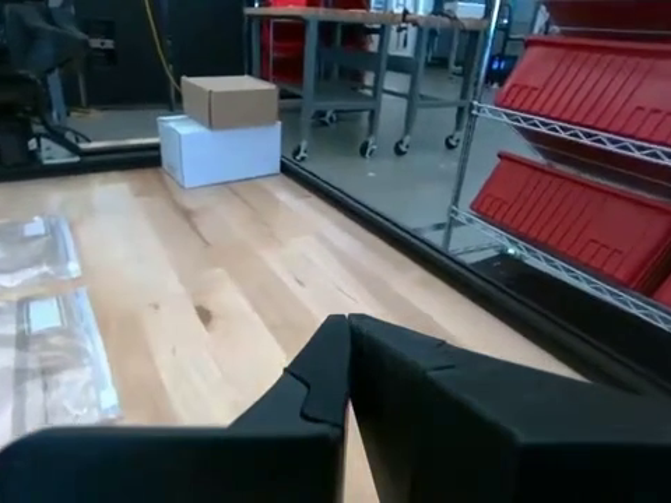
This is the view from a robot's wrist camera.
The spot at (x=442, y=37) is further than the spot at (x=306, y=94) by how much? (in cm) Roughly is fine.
147
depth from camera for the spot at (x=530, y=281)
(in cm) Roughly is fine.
77
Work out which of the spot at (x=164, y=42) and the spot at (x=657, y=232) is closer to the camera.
spot at (x=657, y=232)
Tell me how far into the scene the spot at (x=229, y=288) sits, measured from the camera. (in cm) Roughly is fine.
40
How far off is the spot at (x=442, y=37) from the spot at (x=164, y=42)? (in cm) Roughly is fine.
275
